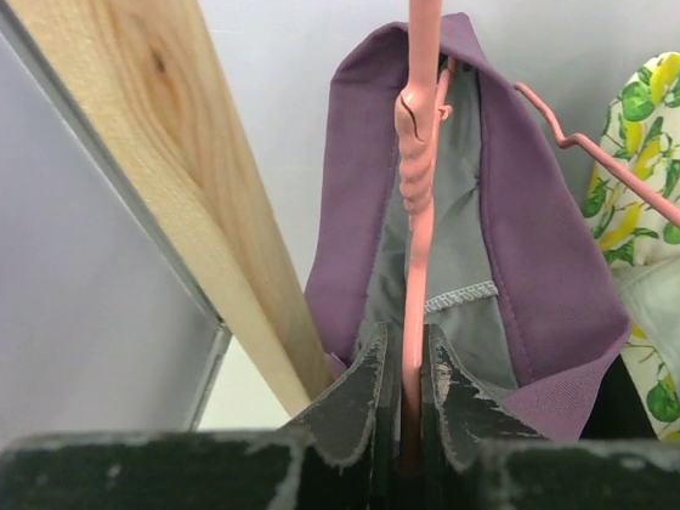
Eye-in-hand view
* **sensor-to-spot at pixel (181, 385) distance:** 24.5 in
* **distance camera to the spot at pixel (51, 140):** 16.2 in
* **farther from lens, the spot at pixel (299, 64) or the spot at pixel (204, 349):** the spot at pixel (204, 349)
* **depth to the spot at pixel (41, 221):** 16.3 in
